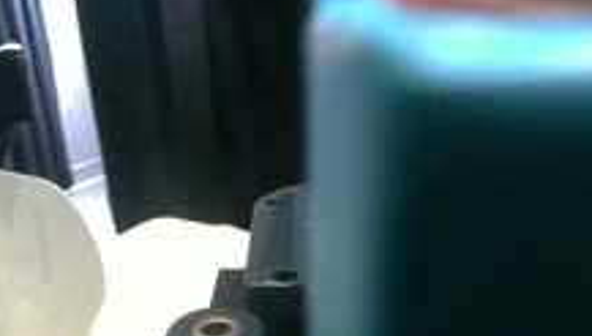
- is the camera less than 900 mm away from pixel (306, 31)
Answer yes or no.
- no
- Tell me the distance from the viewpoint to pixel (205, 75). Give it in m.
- approx. 1.610 m
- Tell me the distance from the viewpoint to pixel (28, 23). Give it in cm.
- approx. 223.5 cm
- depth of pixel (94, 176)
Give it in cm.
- approx. 255.8 cm
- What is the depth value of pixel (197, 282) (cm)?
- approx. 54.4 cm
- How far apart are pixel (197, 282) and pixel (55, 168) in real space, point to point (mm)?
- approx. 2050 mm
